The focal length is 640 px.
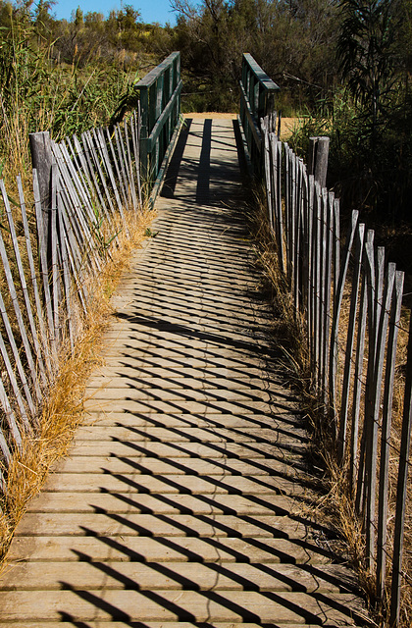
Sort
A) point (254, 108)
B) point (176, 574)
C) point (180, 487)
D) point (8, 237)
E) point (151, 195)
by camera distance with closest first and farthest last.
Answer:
point (176, 574) → point (180, 487) → point (8, 237) → point (151, 195) → point (254, 108)

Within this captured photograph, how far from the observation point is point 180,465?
306 centimetres

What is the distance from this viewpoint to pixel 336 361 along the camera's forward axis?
10.3ft

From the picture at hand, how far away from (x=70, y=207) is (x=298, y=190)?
1475 mm

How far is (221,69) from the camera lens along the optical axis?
16781 millimetres

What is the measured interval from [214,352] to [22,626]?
2248mm

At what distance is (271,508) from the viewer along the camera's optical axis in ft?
9.15

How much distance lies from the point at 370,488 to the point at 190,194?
234 inches

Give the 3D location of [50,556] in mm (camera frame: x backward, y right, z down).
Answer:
(-2510, -612, 955)

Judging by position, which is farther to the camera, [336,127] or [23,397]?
[336,127]

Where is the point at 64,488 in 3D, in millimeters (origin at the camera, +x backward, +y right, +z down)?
(-2908, -646, 794)

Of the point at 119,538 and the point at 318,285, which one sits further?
the point at 318,285

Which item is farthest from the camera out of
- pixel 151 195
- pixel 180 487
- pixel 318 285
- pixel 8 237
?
pixel 151 195

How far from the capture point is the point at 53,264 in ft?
11.9

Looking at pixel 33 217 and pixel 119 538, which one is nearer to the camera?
pixel 119 538

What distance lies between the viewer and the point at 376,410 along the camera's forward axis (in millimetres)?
2367

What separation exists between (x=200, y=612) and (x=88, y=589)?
427mm

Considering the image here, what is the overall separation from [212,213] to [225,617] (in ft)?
17.6

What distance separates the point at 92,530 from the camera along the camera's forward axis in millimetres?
2645

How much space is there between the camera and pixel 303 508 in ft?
9.07

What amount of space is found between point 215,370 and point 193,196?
4.26 m

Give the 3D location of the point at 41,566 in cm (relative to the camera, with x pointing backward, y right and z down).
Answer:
(-247, -64, 98)

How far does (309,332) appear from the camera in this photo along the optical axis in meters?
3.69
